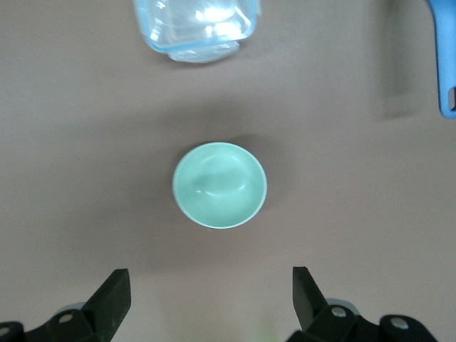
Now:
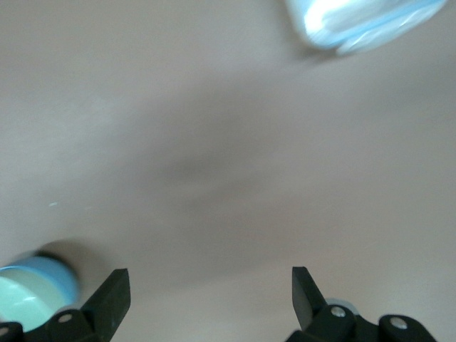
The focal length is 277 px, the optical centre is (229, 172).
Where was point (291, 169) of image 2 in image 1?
[144, 151]
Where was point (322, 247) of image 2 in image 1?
[166, 226]
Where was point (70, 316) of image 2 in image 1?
on the gripper
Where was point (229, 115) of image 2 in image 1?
[94, 93]
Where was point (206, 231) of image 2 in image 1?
[66, 195]
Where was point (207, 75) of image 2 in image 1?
[78, 54]
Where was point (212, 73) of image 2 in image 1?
[82, 54]
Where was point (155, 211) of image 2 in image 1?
[19, 168]
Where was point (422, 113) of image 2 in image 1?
[249, 125]
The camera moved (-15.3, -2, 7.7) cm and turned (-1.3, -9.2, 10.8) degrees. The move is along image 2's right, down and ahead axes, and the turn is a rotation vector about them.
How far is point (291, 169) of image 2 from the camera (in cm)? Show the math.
Same point in image 1: (144, 151)
Lens distortion: small
Without the rotation = (144, 151) rotated by (1.3, 9.2, -10.8) degrees = (188, 157)
Parallax in x = 188 − 291 = -103 px
Pixels from centre = 188 − 229 = -41 px
Depth = (focal length × move right − pixels from centre × move ahead) / parallax = (277 × (-15.3) − (-41) × 7.7) / (-103) = (-4238.1 − (-315.7)) / (-103) = -3922.4 / (-103) = 38.1 cm
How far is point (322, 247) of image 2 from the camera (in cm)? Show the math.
Same point in image 1: (166, 226)
Lens distortion: small
Without the rotation = (166, 226) rotated by (1.3, 9.2, -10.8) degrees = (222, 225)
Parallax in x = 222 − 322 = -100 px
Pixels from centre = 222 − 229 = -7 px
Depth = (focal length × move right − pixels from centre × move ahead) / parallax = (277 × (-15.3) − (-7) × 7.7) / (-100) = (-4238.1 − (-53.9)) / (-100) = -4184.2 / (-100) = 41.8 cm
